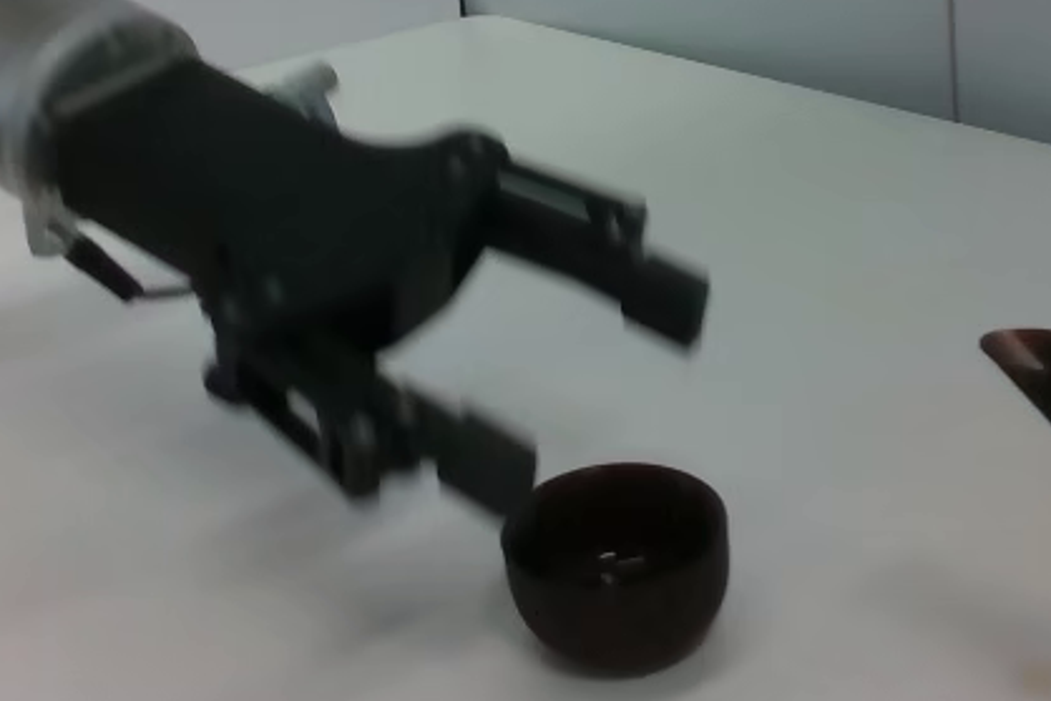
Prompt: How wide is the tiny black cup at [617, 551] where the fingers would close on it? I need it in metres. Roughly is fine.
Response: about 0.05 metres

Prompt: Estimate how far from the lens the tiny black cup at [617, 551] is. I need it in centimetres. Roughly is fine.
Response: about 36 centimetres

